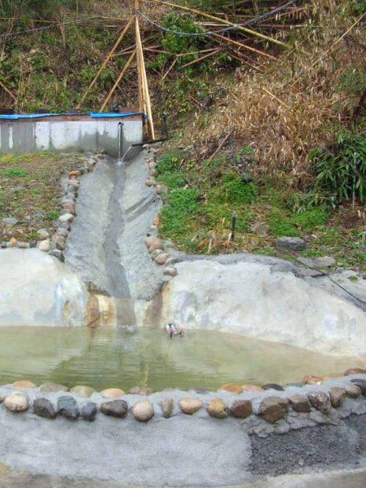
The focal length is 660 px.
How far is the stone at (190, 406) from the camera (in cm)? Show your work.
Opposite edges: (178, 405), (202, 405)
True span ~ 13.9 cm
Span in pixels = 202 - 178 = 24 px
Distance from the camera = focal length * true span / span in pixels = 660 * 13.9 / 24 = 382.2 cm
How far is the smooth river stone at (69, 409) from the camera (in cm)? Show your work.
Opposite edges: (68, 395), (68, 419)
True span ~ 14.0 cm
Span in pixels = 419 - 395 = 24 px
Distance from the camera = focal length * true span / span in pixels = 660 * 14.0 / 24 = 385.0 cm
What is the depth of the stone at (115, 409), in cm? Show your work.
Opposite edges: (100, 407), (128, 409)
True span ~ 16.9 cm
Span in pixels = sqrt((128 - 100)**2 + (409 - 407)**2) = 28 px
Distance from the camera = focal length * true span / span in pixels = 660 * 16.9 / 28 = 398.4 cm
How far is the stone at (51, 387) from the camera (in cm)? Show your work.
Opposite edges: (38, 387), (68, 387)
True span ~ 18.4 cm
Span in pixels = 68 - 38 = 30 px
Distance from the camera = focal length * true span / span in pixels = 660 * 18.4 / 30 = 404.8 cm
